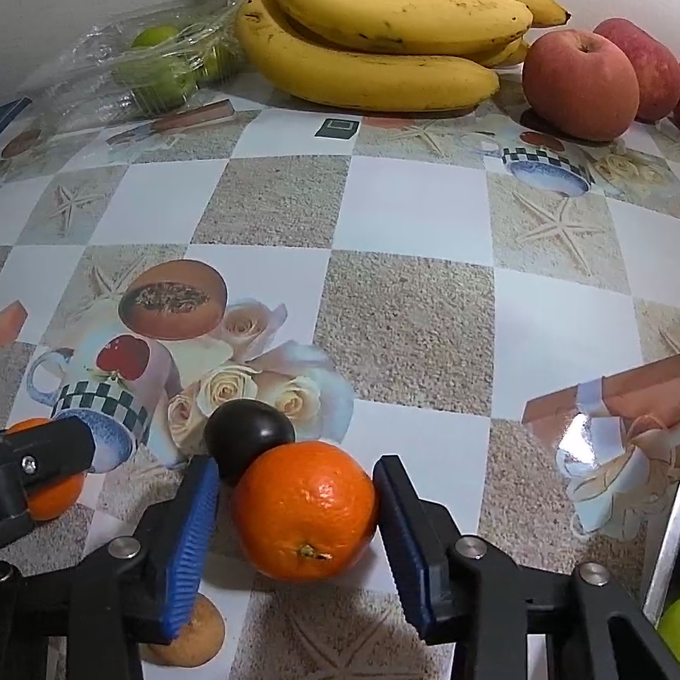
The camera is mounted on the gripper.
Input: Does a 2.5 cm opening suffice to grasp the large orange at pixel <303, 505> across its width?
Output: Nope.
